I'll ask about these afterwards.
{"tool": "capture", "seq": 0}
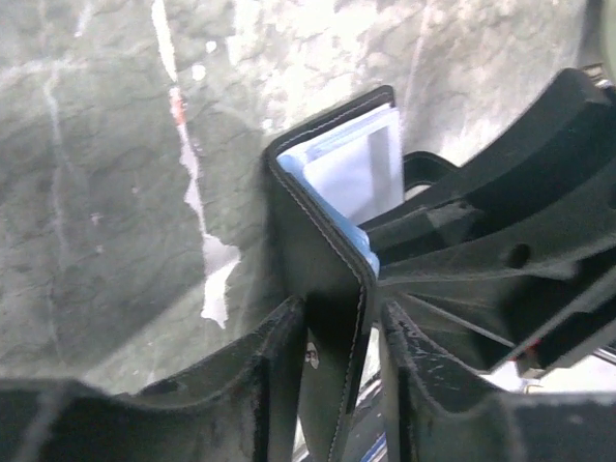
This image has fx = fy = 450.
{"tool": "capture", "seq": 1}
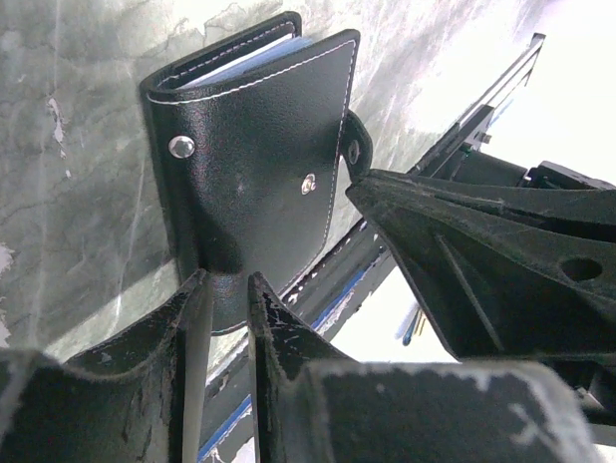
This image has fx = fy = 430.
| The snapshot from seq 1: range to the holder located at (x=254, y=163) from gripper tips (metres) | 0.040 |
